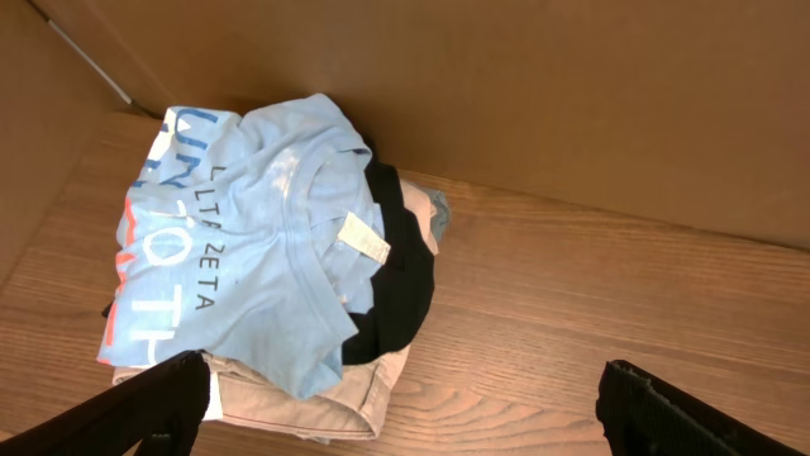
I want to touch the beige garment at (x=342, y=416). How should I move, in my own frame? Give it in inches. Reply in plain English. It needs 2.3 inches left, 9.6 inches down and 7.4 inches forward.
My fingers vs the black garment at (x=389, y=324): how far apart, left to right? Give it in inches. Reply in plain English. Best guess: 0.6 inches left.
How far in front of the end effector tip, along its axis, is the black garment at (x=389, y=324)? Give it in inches. Reply in plain English. About 8.4 inches, forward only.
